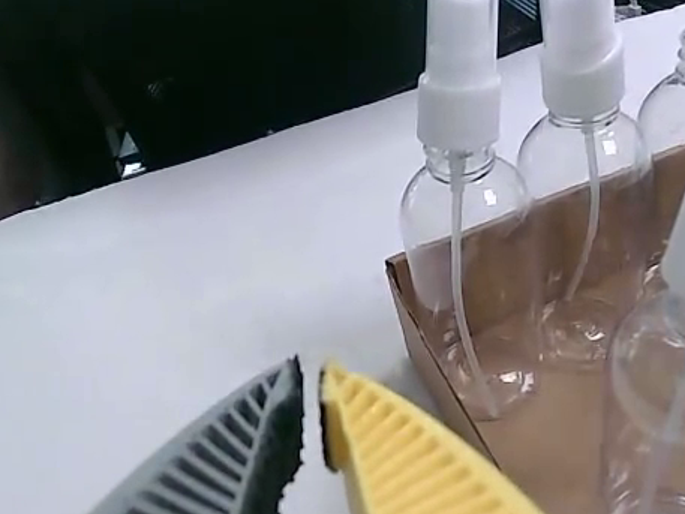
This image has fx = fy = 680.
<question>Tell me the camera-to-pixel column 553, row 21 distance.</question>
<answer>17.8 cm</answer>
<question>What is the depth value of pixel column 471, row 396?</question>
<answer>25.4 cm</answer>
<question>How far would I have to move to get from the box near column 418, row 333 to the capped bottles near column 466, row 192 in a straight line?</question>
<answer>5.8 cm</answer>
